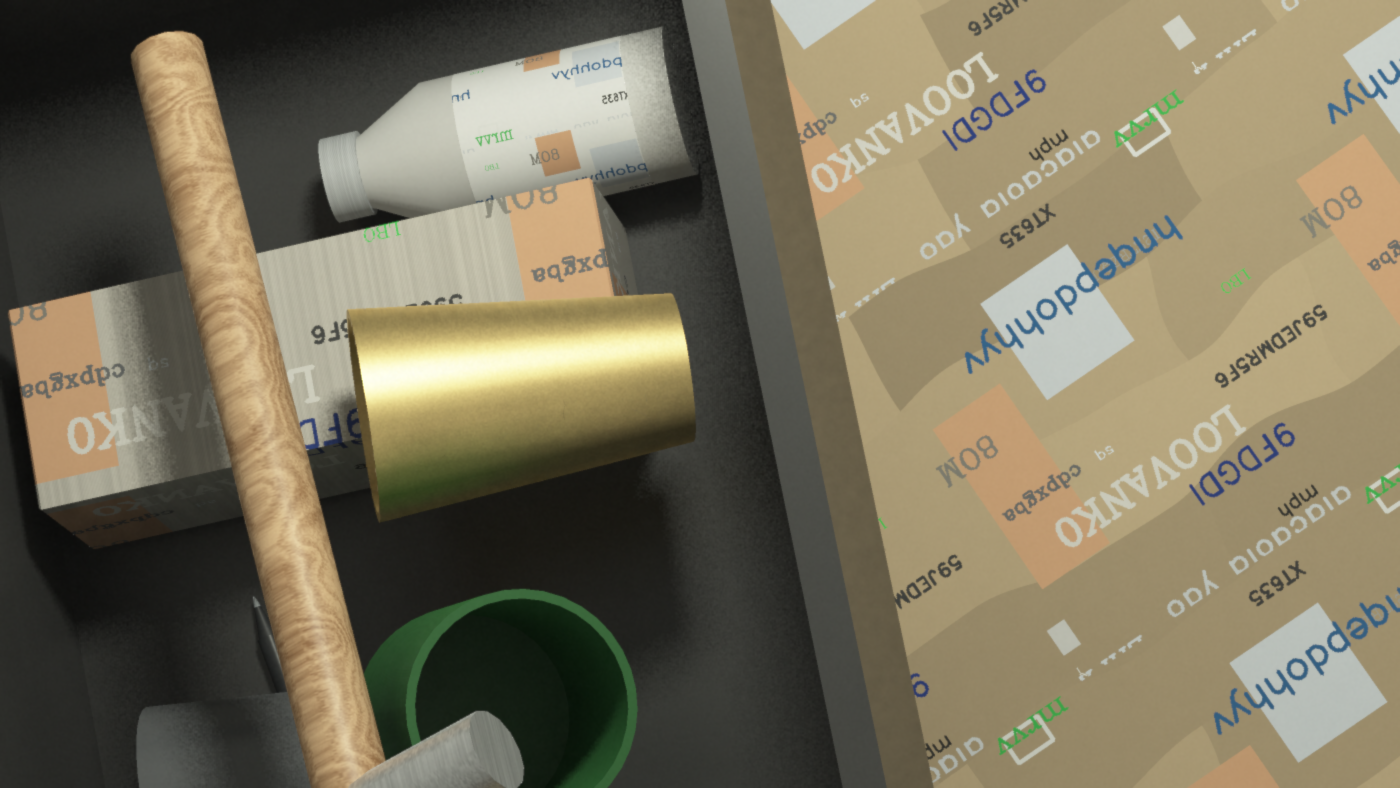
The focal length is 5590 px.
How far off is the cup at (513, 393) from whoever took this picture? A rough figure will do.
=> 1.8 m
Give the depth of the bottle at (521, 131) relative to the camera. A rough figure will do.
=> 1.9 m
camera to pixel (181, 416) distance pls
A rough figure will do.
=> 1.9 m
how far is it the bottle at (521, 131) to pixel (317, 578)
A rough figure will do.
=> 0.2 m
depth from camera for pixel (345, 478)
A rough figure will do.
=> 1.9 m
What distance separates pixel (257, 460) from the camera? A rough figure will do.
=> 1.8 m
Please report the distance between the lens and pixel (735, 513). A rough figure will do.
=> 2.0 m
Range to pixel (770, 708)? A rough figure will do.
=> 1.9 m
